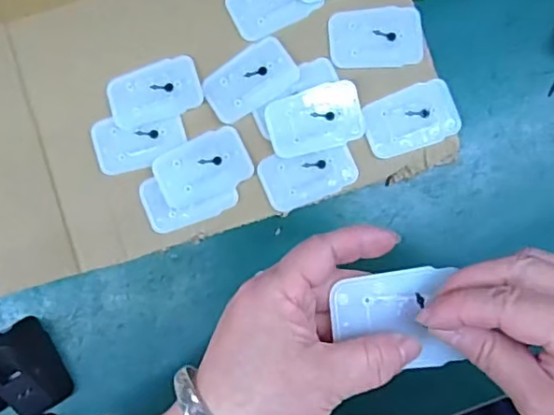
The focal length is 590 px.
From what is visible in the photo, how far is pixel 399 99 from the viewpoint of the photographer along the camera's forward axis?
1.452ft

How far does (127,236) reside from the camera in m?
0.450

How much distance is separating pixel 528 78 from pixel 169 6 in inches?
11.16

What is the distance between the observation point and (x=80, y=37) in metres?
0.445

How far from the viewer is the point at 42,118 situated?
0.444 metres

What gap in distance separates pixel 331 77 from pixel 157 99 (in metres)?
0.132

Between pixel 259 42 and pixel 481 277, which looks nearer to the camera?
pixel 481 277

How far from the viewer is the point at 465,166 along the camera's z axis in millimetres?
455

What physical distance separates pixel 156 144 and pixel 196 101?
4.5 cm

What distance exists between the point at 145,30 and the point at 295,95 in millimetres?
128

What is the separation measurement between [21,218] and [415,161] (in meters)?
0.302

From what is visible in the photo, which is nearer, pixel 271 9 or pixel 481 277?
pixel 481 277

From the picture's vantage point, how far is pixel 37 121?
444 millimetres

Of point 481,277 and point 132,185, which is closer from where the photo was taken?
point 481,277

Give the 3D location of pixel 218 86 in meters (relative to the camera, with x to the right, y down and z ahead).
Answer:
(-0.045, -0.092, 0.440)

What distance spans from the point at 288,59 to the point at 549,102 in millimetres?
204

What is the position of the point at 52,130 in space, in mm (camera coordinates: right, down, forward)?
(-173, -59, 446)

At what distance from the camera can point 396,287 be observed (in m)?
0.291

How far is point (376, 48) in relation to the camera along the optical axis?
17.42 inches

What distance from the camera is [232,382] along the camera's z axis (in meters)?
0.240

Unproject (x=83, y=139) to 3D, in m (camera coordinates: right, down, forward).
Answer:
(-0.149, -0.052, 0.448)
